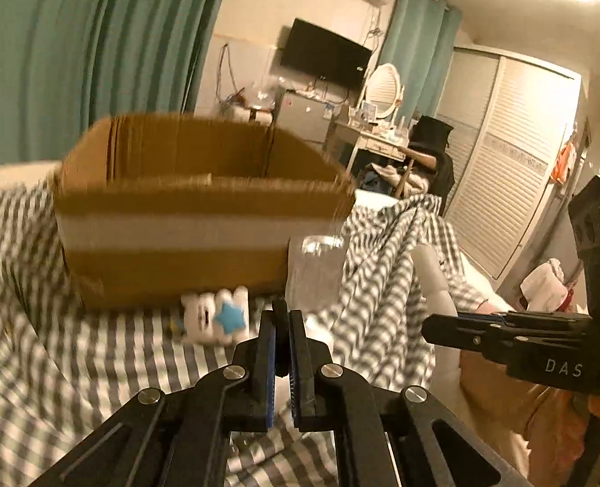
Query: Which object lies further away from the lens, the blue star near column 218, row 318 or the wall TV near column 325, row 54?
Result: wall TV
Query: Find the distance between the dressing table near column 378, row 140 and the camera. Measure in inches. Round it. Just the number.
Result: 76
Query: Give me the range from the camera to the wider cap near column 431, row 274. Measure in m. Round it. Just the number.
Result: 0.17
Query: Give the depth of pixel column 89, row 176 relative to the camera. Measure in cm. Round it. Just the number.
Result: 23
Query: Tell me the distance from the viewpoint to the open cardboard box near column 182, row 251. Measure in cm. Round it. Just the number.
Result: 21
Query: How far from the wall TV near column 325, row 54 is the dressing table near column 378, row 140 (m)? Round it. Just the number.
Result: 0.82
